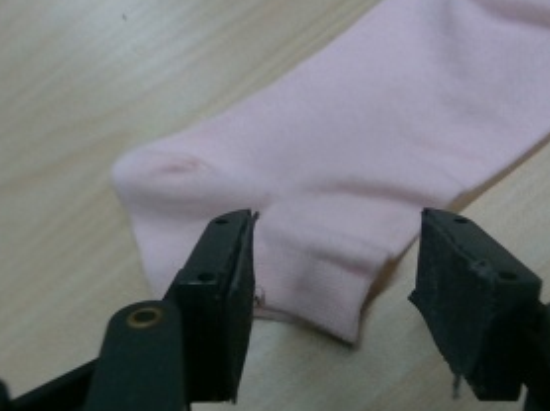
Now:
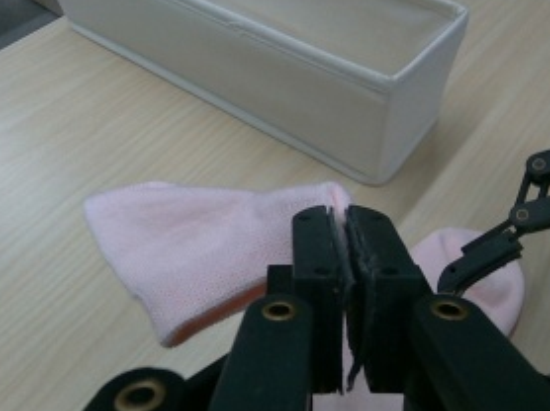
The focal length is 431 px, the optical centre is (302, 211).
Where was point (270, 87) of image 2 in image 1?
out of view
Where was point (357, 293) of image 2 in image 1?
on the gripper
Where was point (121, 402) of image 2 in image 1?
on the gripper
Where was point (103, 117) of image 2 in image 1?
out of view
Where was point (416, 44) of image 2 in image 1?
out of view
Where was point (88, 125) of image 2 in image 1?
out of view
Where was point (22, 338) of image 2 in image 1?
out of view
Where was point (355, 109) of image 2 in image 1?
out of view
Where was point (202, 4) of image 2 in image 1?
out of view
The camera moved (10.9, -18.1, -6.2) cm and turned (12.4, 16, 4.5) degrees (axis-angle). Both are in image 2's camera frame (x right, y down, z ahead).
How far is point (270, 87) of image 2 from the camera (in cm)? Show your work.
Match in image 1: out of view, so can't triangulate
Estimated depth ≈ 32.3 cm
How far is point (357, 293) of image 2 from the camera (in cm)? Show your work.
Match in image 1: it moves with the camera, so can't triangulate
Estimated depth ≈ 8.6 cm
